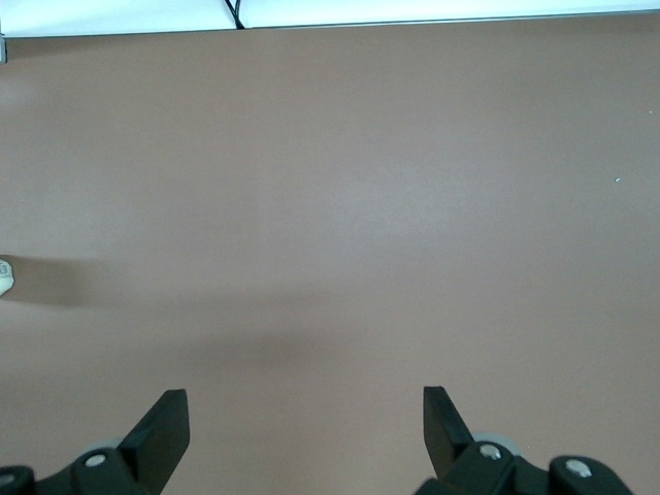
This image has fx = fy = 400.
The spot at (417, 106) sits 64 centimeters from the camera.
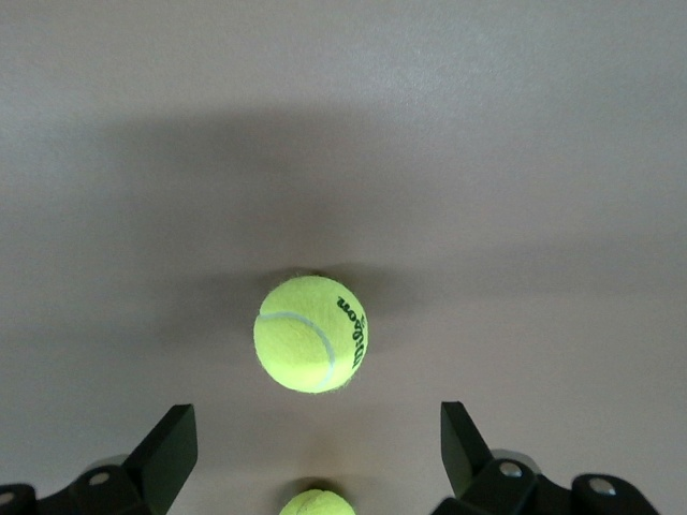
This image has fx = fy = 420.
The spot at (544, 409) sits 31 centimeters from the camera.
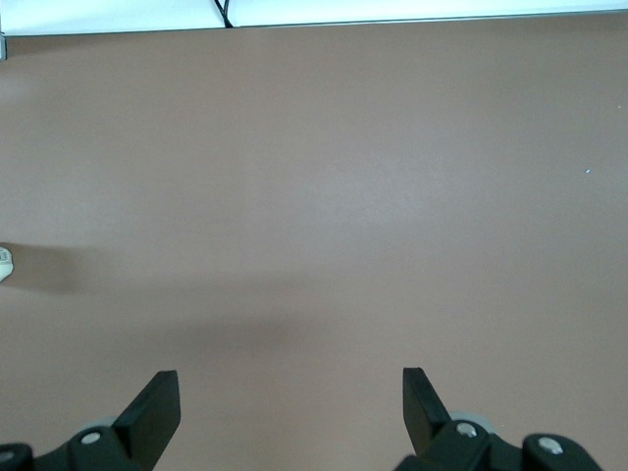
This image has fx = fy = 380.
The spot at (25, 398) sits 66 centimeters from the camera.
